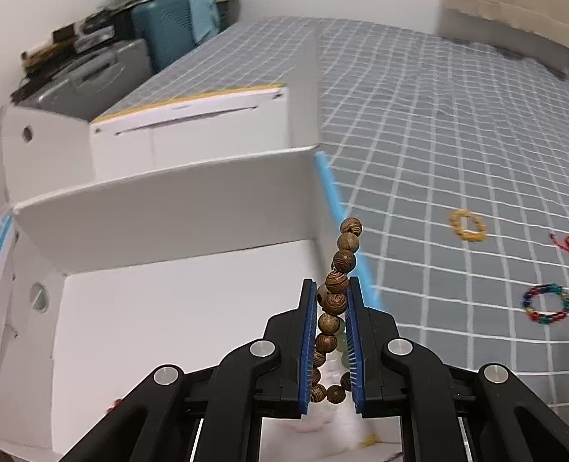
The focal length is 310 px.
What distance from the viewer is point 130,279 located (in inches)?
12.79

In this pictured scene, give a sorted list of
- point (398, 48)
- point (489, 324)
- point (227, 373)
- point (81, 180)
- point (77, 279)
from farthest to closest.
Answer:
1. point (398, 48)
2. point (81, 180)
3. point (77, 279)
4. point (489, 324)
5. point (227, 373)

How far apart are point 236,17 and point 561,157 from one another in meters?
1.35

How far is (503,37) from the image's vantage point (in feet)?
2.58

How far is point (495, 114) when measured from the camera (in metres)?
0.59

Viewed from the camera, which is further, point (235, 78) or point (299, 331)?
point (235, 78)

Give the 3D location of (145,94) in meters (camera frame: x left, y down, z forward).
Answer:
(0.395, -0.364, 0.741)

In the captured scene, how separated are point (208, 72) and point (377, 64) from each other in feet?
1.64

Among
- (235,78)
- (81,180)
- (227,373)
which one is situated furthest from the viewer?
(235,78)

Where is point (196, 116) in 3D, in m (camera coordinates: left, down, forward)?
(0.144, -0.179, 0.458)

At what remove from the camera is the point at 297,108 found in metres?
0.37

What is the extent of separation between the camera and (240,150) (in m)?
0.47

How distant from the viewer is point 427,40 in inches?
34.54

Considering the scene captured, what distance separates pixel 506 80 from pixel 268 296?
0.97 meters

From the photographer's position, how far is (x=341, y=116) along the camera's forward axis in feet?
1.90

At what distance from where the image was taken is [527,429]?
0.135 feet

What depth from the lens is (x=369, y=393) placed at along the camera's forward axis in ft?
0.21

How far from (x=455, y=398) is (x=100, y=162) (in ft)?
1.81

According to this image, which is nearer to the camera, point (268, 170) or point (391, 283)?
point (268, 170)

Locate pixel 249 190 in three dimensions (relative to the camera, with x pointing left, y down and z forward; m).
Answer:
(0.032, -0.037, 0.280)

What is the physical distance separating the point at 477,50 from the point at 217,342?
1.19 meters

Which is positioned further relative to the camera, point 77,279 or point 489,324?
point 77,279

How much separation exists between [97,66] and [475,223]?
3.277 feet
